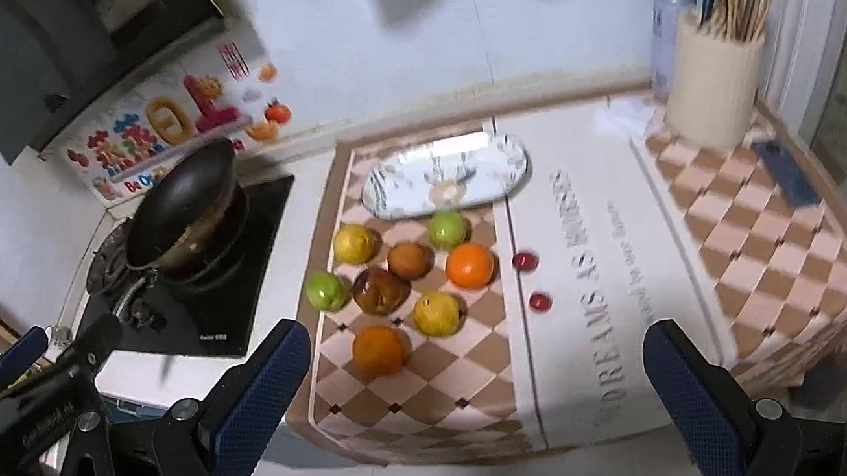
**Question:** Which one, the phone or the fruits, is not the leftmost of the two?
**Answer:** The phone.

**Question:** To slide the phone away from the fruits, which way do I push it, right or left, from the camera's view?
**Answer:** Right.

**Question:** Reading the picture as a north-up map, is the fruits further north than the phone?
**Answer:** No.

